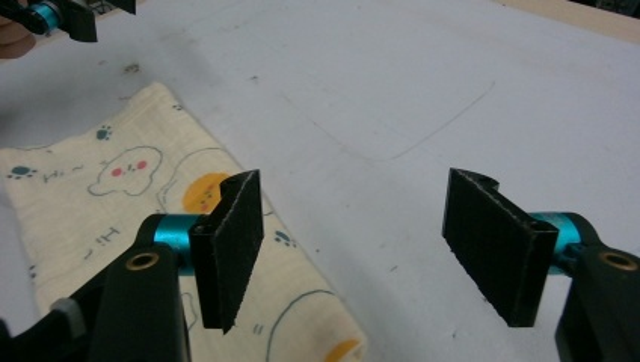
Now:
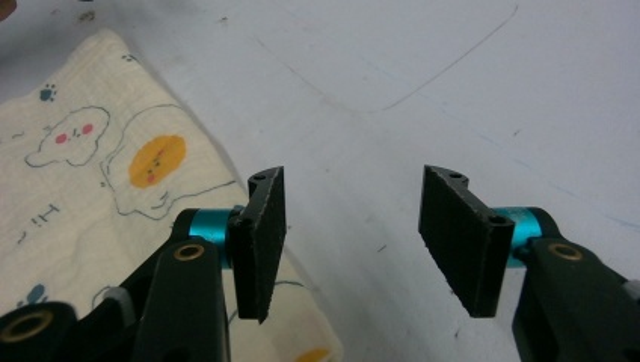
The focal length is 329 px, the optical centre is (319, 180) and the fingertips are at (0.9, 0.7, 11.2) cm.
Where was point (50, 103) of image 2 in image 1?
[106, 141]
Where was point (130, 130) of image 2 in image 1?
[182, 167]
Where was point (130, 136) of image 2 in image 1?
[182, 172]
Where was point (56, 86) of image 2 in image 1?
[111, 128]
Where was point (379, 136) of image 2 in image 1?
[389, 179]
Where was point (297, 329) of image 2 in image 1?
[334, 325]
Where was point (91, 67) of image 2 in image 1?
[144, 113]
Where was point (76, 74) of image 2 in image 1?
[130, 119]
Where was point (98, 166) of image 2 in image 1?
[155, 196]
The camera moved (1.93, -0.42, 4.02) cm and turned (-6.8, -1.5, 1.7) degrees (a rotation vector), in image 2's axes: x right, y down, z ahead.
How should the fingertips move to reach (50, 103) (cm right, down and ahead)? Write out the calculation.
In image 1: (106, 141)
Lens distortion: small
Corrected for the turn = (106, 141) rotated by (6.8, 1.5, -1.7) degrees = (112, 108)
Parallax in x = 112 - 50 = 62 px
Pixels from centre = 112 - 319 = -207 px
Depth = (focal length · move right - pixels from centre · move ahead) / parallax = (329 · 1.93 - (-207) · 4.02) / 62 = (634.97 - (-832.14)) / 62 = 1467.11 / 62 = 23.7 cm
Right of the camera ≈ -19.6 cm
Down from the camera ≈ -5.6 cm
From the fingertips = (right, down, depth) - fingertips = (-19.6, -5.6, 23.7) - (0.9, 0.7, 11.2) = (-20.5, -6.3, 12.5) cm
If I closed now, would that point be between the fingertips? no
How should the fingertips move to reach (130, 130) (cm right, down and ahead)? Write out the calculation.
In image 1: (182, 167)
Lens distortion: small
Corrected for the turn = (182, 167) rotated by (6.8, 1.5, -1.7) degrees = (190, 132)
Parallax in x = 190 - 130 = 60 px
Pixels from centre = 190 - 319 = -129 px
Depth = (focal length · move right - pixels from centre · move ahead) / parallax = (329 · 1.93 - (-129) · 4.02) / 60 = (634.97 - (-518.58)) / 60 = 1153.55 / 60 = 19.2 cm
Right of the camera = (x - centre x) · depth / focal length = (130 - 319) · 19.2 / 329 = -11.0 cm
Down from the camera = (y - centre y) · depth / focal length = (130 - 180) · 19.2 / 329 = -2.9 cm
From the fingertips = (right, down, depth) - fingertips = (-11.0, -2.9, 19.2) - (0.9, 0.7, 11.2) = (-11.9, -3.6, 8.0) cm
If I closed now, would that point be between the fingertips? no
